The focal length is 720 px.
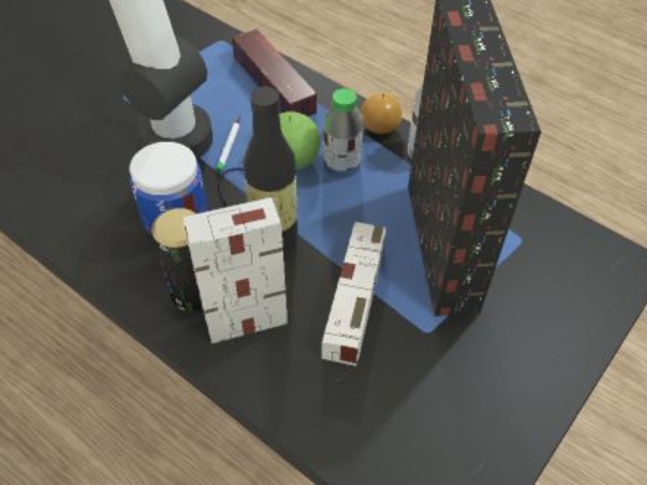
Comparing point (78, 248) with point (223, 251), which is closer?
point (223, 251)

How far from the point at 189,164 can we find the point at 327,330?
0.861ft

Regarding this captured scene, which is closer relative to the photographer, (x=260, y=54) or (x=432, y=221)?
(x=432, y=221)

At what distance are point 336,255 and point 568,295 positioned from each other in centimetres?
29.2

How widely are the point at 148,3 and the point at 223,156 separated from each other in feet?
0.771

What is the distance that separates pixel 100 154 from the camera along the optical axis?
1019 millimetres

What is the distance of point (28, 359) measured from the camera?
64.01 inches

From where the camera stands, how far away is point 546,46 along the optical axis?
235.2 centimetres

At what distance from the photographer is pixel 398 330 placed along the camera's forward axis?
845mm

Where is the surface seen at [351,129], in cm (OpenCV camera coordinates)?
(3.6, -14.6, 92.7)

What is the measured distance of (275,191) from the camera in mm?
824

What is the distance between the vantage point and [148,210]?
2.879 ft

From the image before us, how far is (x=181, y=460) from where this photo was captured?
1.483 meters

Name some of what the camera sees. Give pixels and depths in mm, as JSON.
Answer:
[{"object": "box", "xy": [468, 151], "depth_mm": 657}, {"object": "can", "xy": [176, 260], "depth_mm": 774}]

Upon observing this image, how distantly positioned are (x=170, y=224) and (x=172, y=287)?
0.091 meters

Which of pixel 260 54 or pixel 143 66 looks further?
pixel 260 54

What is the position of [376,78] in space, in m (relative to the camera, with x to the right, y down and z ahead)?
(0.166, -0.514, 2.240)

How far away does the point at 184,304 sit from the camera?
2.766ft
